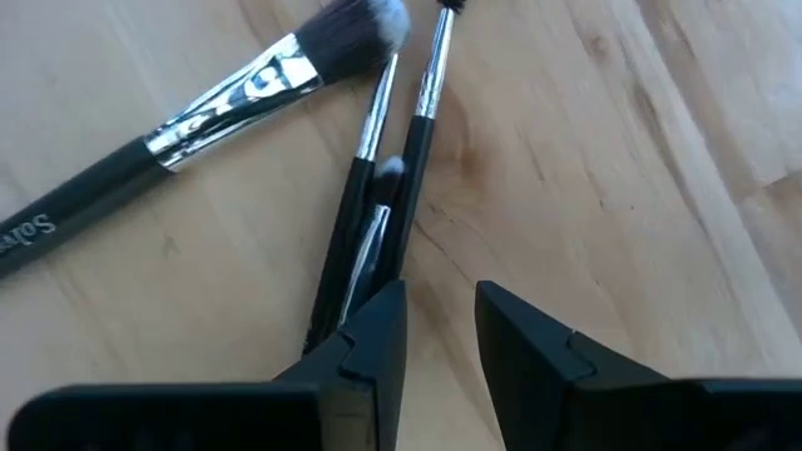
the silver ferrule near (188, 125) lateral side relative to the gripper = left
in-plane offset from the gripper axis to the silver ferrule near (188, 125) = left by 6.7 cm, then up by 4.4 cm
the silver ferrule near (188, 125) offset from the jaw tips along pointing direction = 0.9 cm
